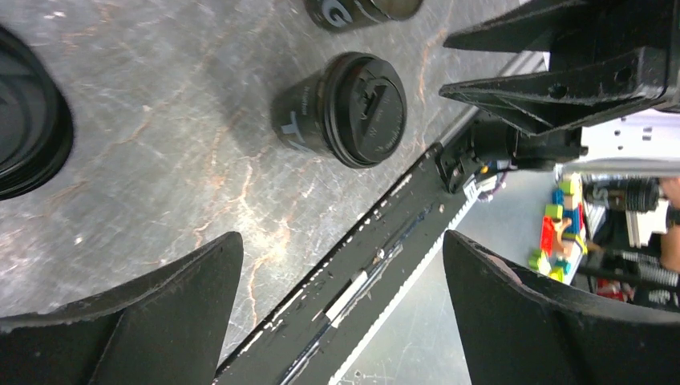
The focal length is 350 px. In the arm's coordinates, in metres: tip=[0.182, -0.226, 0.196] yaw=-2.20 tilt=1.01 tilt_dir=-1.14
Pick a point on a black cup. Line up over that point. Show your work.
Black cup: pixel (338, 115)
Spot straight below the gripper: (207, 208)
Gap right in the image ≈ 0.061 m
Gap up in the image ≈ 0.069 m
Image right, in the arm's axes = (cos(yaw), sin(yaw)) = (cos(-2.20), sin(-2.20)) = (-0.589, -0.808)
Image up, in the arm's axes = (-sin(yaw), cos(yaw)) = (0.808, -0.589)
Move = gap right × image right + gap up × image up = 0.061 × (-0.589, -0.808) + 0.069 × (0.808, -0.589) = (0.020, -0.090) m
Target = tip + move = (0.182, -0.226) + (0.020, -0.090) = (0.202, -0.316) m
Distance to move = √(0.020² + (-0.090)²) = 0.092 m
Lined up to begin with (within 0.02 m)? 0.092 ≥ 0.02, so no
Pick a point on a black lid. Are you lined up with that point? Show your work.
Black lid: pixel (369, 96)
Spot straight below the gripper: (207, 208)
Gap right in the image ≈ 0.088 m
Gap up in the image ≈ 0.086 m
Image right, in the arm's axes = (cos(yaw), sin(yaw)) = (cos(-2.20), sin(-2.20)) = (-0.589, -0.808)
Image up, in the arm's axes = (-sin(yaw), cos(yaw)) = (0.808, -0.589)
Move = gap right × image right + gap up × image up = 0.088 × (-0.589, -0.808) + 0.086 × (0.808, -0.589) = (0.018, -0.122) m
Target = tip + move = (0.182, -0.226) + (0.018, -0.122) = (0.200, -0.348) m
Distance to move = √(0.018² + (-0.122)²) = 0.123 m
Lined up (within 0.02 m)? 0.123 ≥ 0.02, so no
